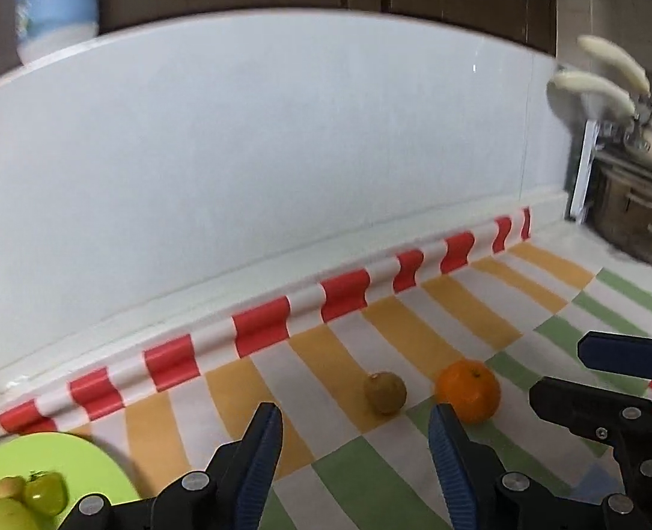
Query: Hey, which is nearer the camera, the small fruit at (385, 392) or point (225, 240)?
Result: small fruit at (385, 392)
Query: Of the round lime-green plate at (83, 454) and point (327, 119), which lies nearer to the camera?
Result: round lime-green plate at (83, 454)
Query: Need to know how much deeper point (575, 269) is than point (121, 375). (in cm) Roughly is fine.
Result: 12
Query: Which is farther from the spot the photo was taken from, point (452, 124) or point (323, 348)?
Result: point (452, 124)
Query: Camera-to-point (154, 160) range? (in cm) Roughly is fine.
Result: 21
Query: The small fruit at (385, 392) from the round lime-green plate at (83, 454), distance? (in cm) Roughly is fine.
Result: 20
